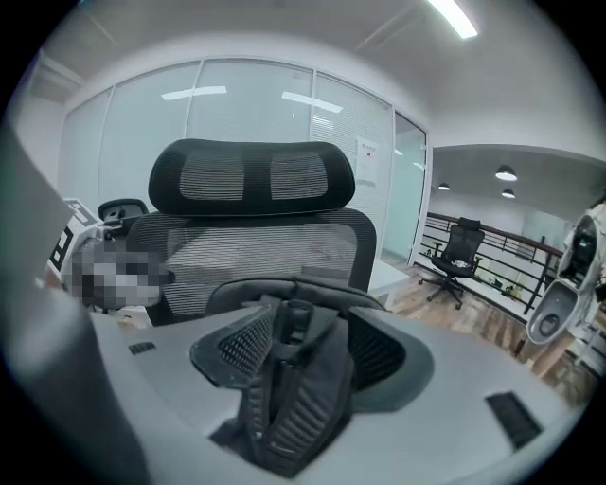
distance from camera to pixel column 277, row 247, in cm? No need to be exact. 29 centimetres
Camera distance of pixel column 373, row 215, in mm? 1654 millimetres
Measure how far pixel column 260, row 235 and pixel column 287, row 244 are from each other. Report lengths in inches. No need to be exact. 2 inches
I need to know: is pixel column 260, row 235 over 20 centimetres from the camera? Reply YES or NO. YES
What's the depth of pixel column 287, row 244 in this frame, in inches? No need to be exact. 12 inches
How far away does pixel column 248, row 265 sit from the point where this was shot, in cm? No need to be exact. 28 centimetres
